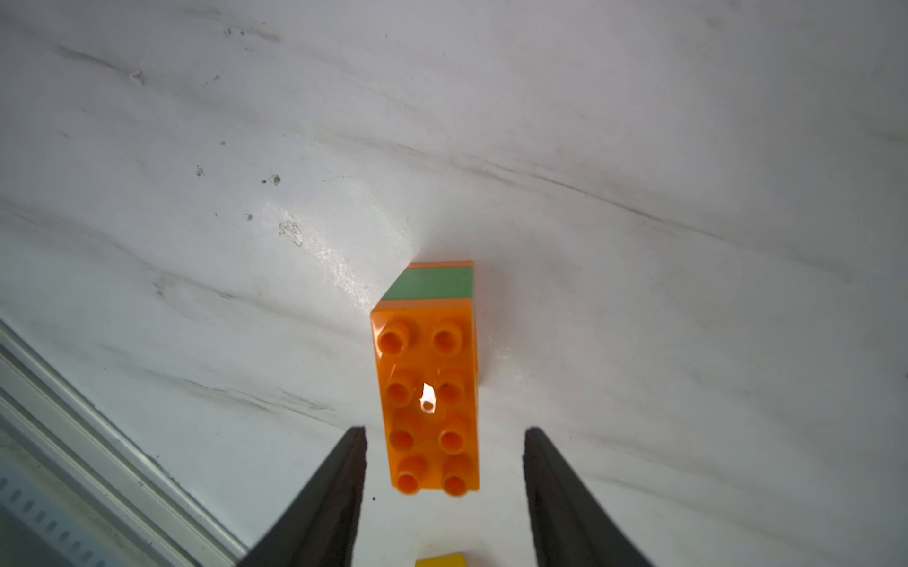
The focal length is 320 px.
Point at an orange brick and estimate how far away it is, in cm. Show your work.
Position in the image: (428, 373)
Edges: (381, 401), (477, 392)
Apparent span = √((477 − 381)² + (401 − 392)²) = 96 px
Physical span ≈ 3.0 cm
Distance from the camera = focal length × physical span / apparent span = 320 × 3.0 / 96 = 10.0 cm
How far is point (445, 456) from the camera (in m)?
0.104
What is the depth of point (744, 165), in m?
0.129
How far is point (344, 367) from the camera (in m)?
0.170
